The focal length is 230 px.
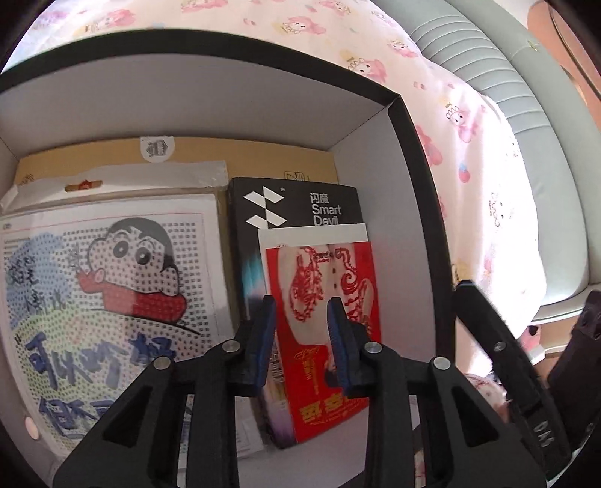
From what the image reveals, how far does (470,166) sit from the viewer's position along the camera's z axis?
0.273 m

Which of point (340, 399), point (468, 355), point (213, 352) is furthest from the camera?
point (468, 355)

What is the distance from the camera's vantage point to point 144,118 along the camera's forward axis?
10.3 centimetres

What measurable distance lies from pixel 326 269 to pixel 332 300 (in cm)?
3.5

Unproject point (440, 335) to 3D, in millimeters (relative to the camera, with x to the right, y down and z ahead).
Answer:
(92, 59, 121)

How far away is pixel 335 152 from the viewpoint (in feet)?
0.641

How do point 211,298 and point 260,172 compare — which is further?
point 260,172

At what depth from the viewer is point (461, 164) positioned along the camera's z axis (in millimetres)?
273

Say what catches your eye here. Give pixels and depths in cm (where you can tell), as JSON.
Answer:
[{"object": "cartoon bead-art kit", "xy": [109, 285], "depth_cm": 8.5}, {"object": "black box", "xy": [421, 195], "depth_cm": 13.0}, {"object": "grey-green padded headboard", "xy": [529, 110]}, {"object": "tan envelope", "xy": [263, 158], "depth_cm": 16.1}, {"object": "red booklet", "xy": [318, 281], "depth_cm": 14.4}]

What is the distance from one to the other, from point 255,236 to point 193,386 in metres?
0.085

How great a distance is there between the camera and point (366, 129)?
0.523 ft

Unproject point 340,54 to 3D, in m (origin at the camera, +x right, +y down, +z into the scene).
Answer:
(0.065, -0.300, 0.269)

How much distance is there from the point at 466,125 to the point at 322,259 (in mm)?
380

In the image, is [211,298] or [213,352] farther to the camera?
[211,298]

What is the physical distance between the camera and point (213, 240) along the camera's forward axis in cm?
11.8

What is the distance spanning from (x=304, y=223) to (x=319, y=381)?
105 millimetres

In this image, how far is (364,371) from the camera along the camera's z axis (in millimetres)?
71

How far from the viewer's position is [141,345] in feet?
0.290
